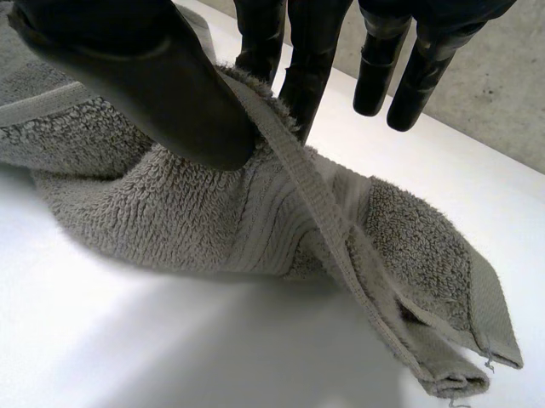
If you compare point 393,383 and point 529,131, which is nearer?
point 393,383

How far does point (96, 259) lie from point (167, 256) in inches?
2.08

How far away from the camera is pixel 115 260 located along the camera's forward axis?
9.06 inches

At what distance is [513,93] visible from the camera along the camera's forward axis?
542mm

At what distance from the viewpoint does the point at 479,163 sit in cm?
50.6

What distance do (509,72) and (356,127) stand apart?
294 millimetres

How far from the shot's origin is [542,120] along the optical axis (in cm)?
53.1

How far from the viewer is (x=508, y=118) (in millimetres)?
556

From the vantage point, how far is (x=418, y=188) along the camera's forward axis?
15.58 inches

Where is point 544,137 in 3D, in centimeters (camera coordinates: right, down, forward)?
(44.4, -10.4, 53.7)

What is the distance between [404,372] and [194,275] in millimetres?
158

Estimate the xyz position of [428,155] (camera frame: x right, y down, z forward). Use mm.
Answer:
(224, -64, 470)

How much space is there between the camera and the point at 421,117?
59.8cm

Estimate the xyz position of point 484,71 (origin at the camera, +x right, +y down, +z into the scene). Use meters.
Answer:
(0.360, -0.217, 0.555)

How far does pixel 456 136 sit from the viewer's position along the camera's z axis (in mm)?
574

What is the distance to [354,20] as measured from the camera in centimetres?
65.3

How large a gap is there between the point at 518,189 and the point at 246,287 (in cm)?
44.2

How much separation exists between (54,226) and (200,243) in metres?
0.113

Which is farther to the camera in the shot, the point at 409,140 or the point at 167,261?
the point at 409,140

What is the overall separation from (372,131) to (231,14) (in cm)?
54.5

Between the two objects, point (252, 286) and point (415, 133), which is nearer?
point (252, 286)
